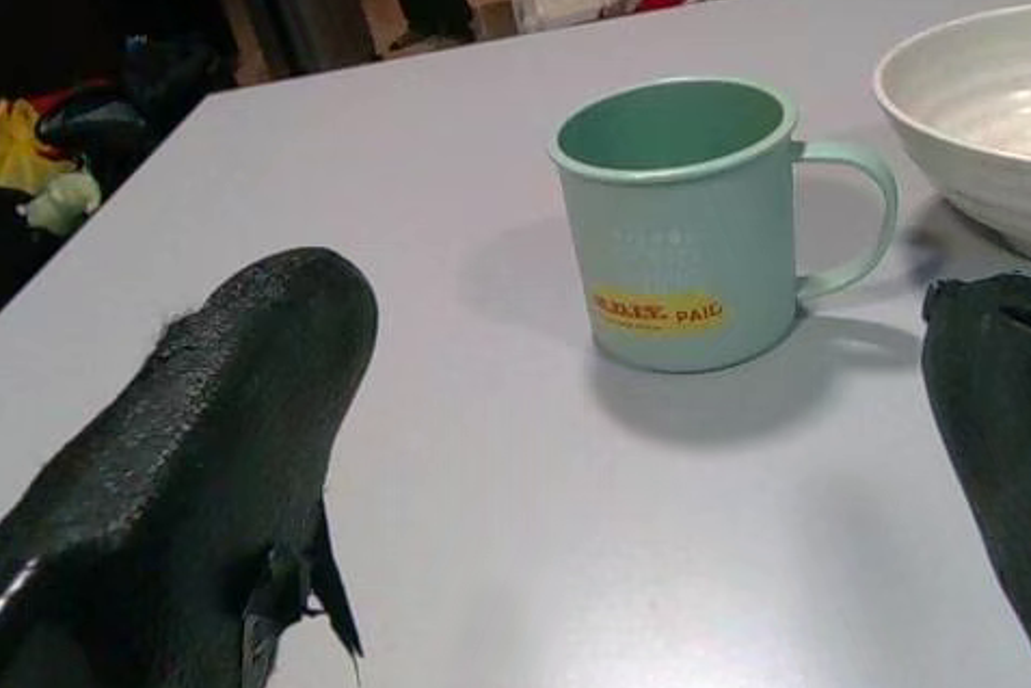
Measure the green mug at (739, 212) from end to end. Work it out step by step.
Physical size ≈ 10.3 cm
Endpoints: (576, 251), (892, 177)
Apparent size = √((892 − 576)² + (251 − 177)²) = 325 px
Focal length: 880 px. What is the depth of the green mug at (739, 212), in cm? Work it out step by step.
Distance = focal length × physical size / apparent size = 880 × 10.3 / 325 = 27.9 cm
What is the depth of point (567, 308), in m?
0.34
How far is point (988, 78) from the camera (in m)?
0.36
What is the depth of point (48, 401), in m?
0.36
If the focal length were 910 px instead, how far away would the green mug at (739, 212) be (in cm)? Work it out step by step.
Distance = focal length × physical size / apparent size = 910 × 10.3 / 325 = 28.8 cm
